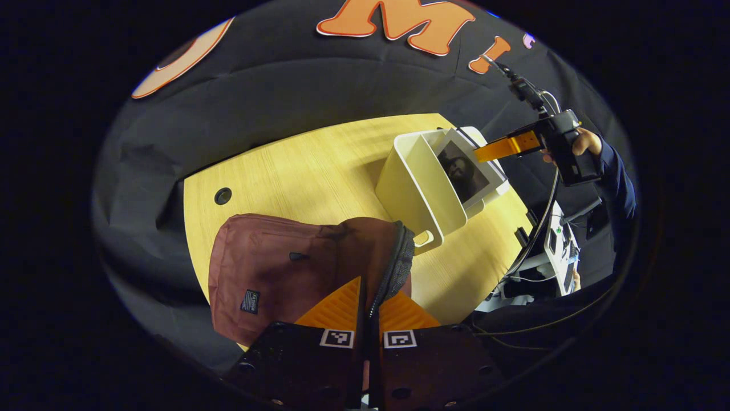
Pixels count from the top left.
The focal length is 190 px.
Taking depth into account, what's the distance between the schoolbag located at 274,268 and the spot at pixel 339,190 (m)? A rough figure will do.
It's about 0.28 meters.
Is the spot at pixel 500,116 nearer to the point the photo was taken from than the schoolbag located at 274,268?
No.
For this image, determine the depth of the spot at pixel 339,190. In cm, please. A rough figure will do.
Its depth is about 48 centimeters.
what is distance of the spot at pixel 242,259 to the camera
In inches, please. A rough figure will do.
Depth: 11 inches.
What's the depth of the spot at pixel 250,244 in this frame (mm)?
I'd say 309 millimeters.
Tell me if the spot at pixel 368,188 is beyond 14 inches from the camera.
Yes.
